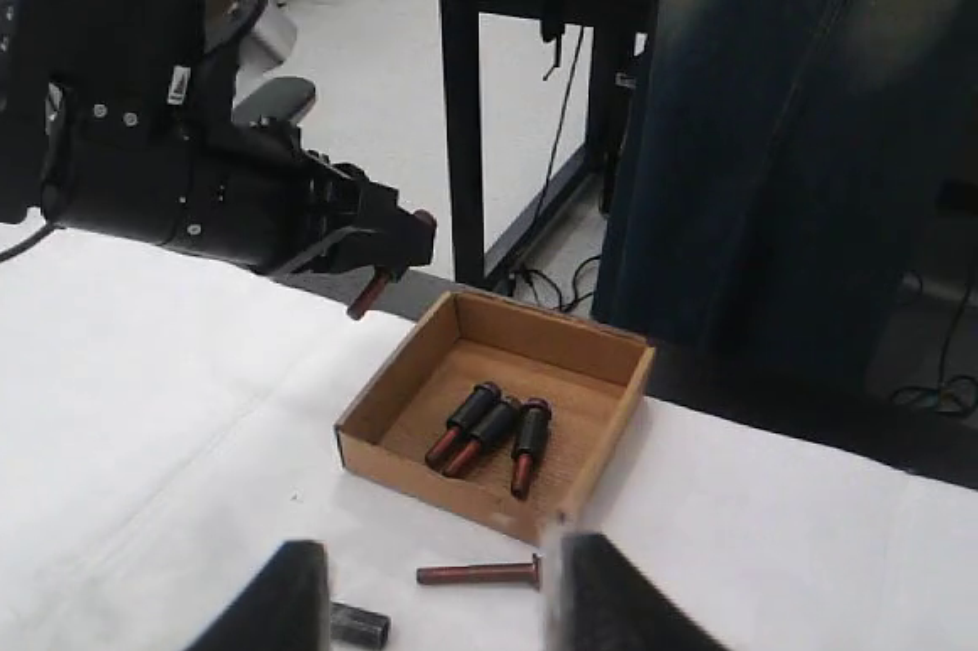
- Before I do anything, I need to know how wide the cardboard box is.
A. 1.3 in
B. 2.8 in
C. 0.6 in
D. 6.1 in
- D. 6.1 in
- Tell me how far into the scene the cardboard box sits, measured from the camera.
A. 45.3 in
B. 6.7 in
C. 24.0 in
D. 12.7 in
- C. 24.0 in
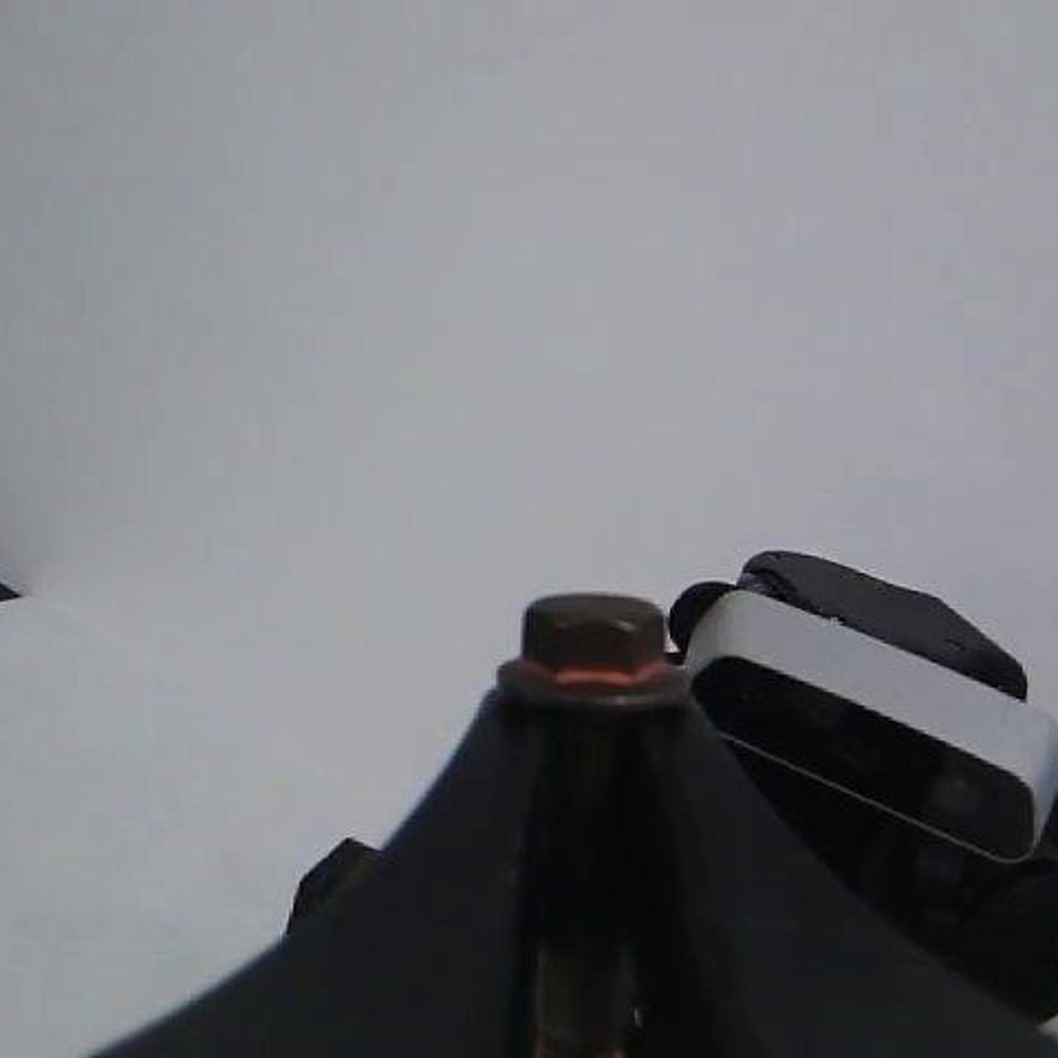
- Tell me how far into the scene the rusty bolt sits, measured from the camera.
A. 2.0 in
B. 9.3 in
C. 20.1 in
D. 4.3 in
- D. 4.3 in
